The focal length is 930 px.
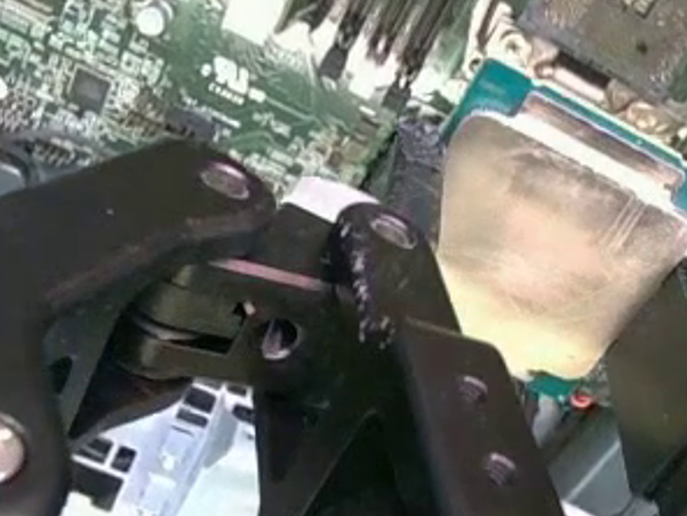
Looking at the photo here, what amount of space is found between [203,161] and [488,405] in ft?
0.150

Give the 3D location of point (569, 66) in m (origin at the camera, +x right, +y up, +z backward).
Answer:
(0.067, 0.057, -0.270)

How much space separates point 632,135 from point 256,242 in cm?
6.3

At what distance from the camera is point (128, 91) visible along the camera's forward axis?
11.93 inches

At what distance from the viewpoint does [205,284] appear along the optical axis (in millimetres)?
103

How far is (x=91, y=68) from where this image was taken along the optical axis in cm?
30.0

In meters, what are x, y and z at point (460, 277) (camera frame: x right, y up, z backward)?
(0.019, -0.003, -0.149)

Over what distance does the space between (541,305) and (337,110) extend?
159mm

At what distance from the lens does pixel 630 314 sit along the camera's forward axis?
149mm

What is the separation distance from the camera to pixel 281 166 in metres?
0.309

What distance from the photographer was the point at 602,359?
16.3 cm

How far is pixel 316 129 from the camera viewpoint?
30.0 centimetres

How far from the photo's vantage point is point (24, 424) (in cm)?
6.8

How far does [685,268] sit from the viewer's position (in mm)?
145

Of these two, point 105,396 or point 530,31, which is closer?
point 105,396

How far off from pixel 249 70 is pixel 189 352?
0.658 feet

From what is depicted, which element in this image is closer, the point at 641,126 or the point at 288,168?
the point at 641,126

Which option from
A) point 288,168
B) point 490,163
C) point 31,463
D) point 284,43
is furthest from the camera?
point 288,168

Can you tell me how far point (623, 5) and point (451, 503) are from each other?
0.727 feet

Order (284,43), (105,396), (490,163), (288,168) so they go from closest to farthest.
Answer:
1. (105,396)
2. (490,163)
3. (284,43)
4. (288,168)

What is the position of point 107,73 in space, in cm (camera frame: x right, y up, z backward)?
(-7.1, 5.7, -30.0)

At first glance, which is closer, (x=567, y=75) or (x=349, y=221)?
(x=349, y=221)
